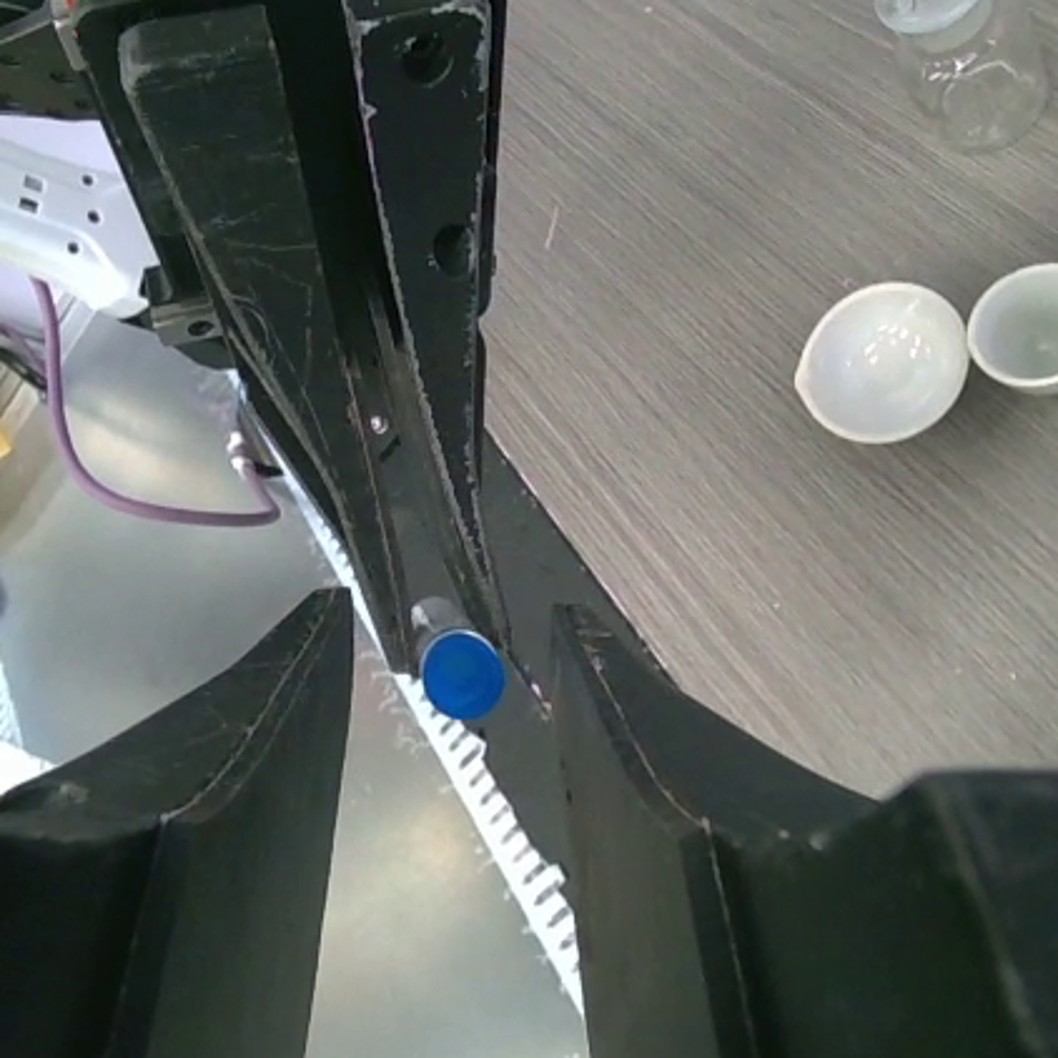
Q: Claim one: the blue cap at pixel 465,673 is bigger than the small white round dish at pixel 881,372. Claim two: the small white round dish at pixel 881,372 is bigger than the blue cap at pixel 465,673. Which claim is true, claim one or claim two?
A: claim two
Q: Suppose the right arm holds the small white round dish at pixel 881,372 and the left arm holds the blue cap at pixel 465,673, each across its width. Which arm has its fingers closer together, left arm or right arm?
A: left arm
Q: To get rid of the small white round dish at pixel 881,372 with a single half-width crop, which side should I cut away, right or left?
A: right
